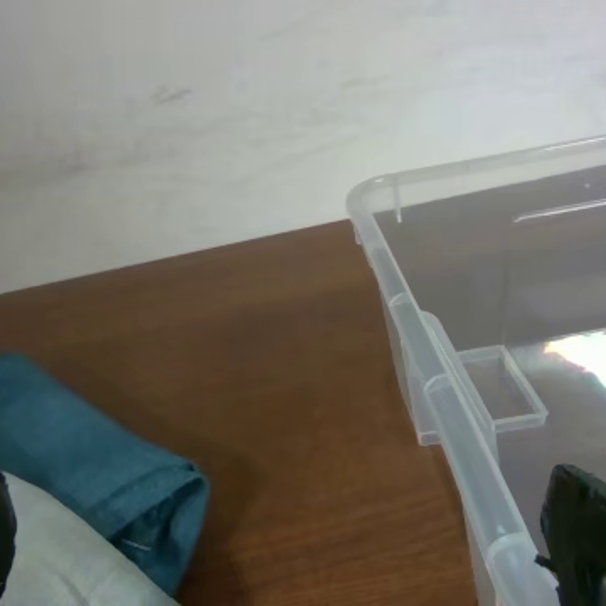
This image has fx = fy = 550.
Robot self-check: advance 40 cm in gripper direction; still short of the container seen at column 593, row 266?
No

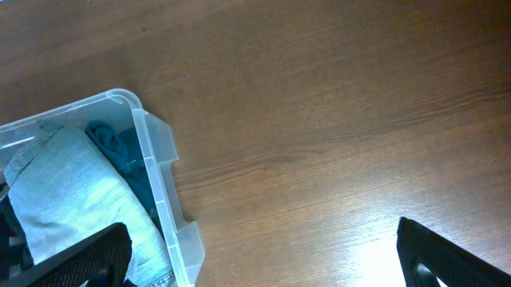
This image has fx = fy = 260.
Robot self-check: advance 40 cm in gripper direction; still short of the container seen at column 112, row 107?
No

